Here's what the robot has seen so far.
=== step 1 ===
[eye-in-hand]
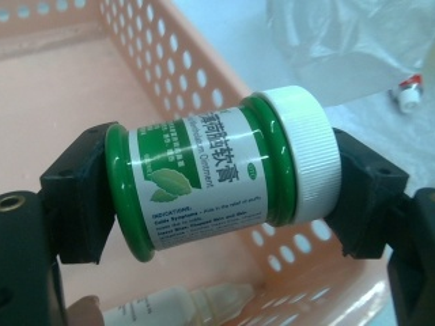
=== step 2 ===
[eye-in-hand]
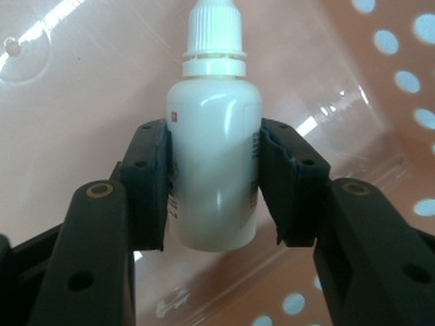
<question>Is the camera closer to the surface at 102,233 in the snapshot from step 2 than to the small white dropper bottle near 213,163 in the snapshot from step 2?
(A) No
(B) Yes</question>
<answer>(B) Yes</answer>
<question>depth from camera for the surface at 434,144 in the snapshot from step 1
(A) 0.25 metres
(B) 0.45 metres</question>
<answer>(A) 0.25 metres</answer>
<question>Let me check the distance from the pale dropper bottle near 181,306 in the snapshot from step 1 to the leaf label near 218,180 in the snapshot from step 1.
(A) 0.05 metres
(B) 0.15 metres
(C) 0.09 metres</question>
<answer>(C) 0.09 metres</answer>
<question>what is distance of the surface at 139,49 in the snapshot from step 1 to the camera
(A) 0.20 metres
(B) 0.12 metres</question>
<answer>(A) 0.20 metres</answer>
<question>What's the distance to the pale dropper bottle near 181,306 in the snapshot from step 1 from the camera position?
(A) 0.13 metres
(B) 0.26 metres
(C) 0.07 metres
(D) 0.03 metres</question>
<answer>(A) 0.13 metres</answer>
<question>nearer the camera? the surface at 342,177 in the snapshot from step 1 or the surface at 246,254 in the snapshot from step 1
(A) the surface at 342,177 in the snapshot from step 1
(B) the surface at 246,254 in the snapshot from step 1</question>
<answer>(A) the surface at 342,177 in the snapshot from step 1</answer>
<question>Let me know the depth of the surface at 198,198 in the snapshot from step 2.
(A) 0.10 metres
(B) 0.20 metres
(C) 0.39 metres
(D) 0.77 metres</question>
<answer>(A) 0.10 metres</answer>
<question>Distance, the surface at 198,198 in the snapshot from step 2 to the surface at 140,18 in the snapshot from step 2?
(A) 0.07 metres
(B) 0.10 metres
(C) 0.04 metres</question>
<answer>(A) 0.07 metres</answer>
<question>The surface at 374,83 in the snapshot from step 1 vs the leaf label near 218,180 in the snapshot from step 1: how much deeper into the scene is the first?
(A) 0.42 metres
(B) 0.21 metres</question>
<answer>(B) 0.21 metres</answer>
